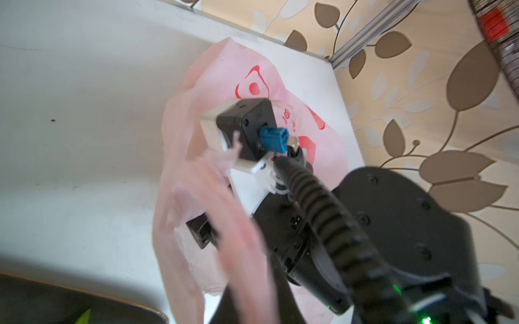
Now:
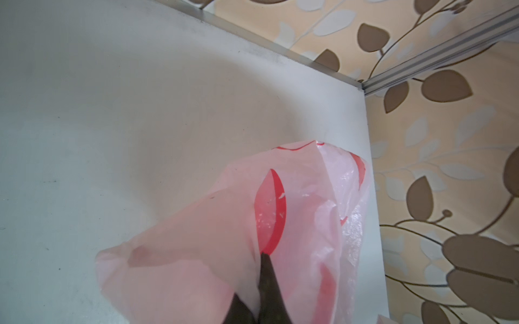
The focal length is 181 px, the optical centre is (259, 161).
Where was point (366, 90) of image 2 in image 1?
[333, 63]
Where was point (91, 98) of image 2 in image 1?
[127, 66]
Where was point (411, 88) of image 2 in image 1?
[367, 53]
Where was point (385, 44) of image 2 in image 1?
[338, 19]
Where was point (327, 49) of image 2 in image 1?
[294, 30]
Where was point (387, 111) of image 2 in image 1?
[353, 77]
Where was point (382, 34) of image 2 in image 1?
[333, 10]
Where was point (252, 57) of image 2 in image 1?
[237, 39]
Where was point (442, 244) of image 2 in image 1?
[418, 169]
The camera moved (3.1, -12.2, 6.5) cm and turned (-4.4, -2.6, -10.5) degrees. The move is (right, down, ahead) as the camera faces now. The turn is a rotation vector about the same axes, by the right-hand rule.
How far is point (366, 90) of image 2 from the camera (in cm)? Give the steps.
Match in image 1: (333, 63)
Lens distortion: small, but non-square pixels can throw off triangulation
Depth ≈ 57.0 cm
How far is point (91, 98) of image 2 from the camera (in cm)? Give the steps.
Match in image 1: (127, 66)
Lens distortion: small
Corrected for the turn = (127, 66) rotated by (4.4, 2.6, 10.5) degrees = (154, 28)
Disparity in y = 28 - 98 = -70 px
Pixels from centre = 28 - 161 = -133 px
Depth = (focal length · move down - pixels from centre · move ahead) / disparity = (181 · (-12.2) - (-133) · 6.5) / (-70) = (-2208.2 - (-864.5)) / (-70) = -1343.7 / (-70) = 19.2 cm
